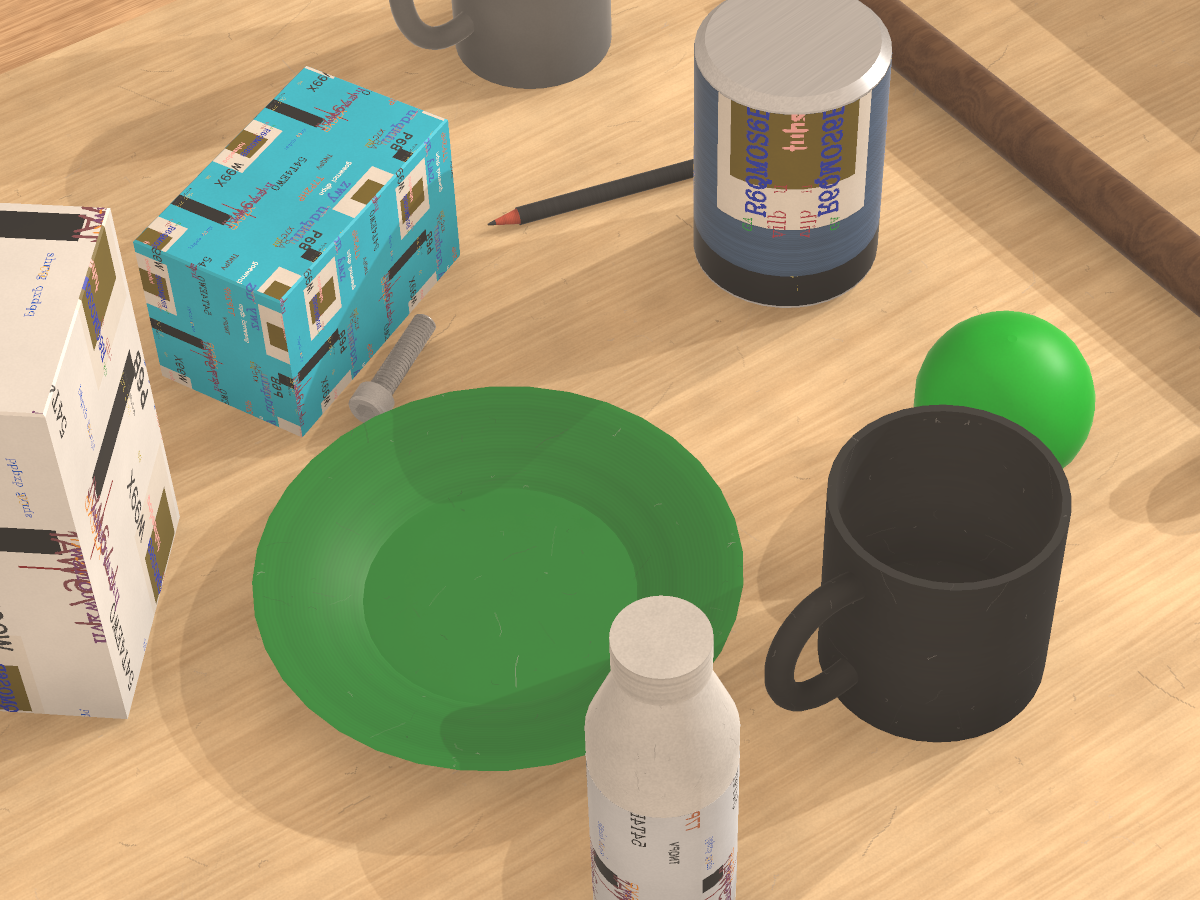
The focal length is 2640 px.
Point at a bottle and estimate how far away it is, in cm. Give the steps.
Pixel: (662, 761)
Opposite edges: (586, 747), (739, 747)
Span in pixels = 739 - 586 = 153 px
Real span: about 4.5 cm
Depth = focal length * real span / span in pixels = 2640 * 4.5 / 153 = 77.6 cm
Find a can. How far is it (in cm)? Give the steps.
Pixel: (789, 147)
Opposite edges: (694, 153), (884, 153)
Span in pixels = 884 - 694 = 190 px
Real span: about 7.2 cm
Depth = focal length * real span / span in pixels = 2640 * 7.2 / 190 = 100.0 cm
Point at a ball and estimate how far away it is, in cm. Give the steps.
Pixel: (1014, 377)
Opposite edges: (934, 344), (1094, 410)
Span in pixels = sqrt((1094 - 934)^2 + (410 - 344)^2) = 173 px
Real span: about 6.2 cm
Depth = focal length * real span / span in pixels = 2640 * 6.2 / 173 = 94.6 cm
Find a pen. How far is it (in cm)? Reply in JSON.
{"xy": [598, 194], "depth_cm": 108.3}
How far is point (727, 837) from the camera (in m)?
0.815
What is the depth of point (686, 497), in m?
0.963
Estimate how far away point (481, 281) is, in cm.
106.0
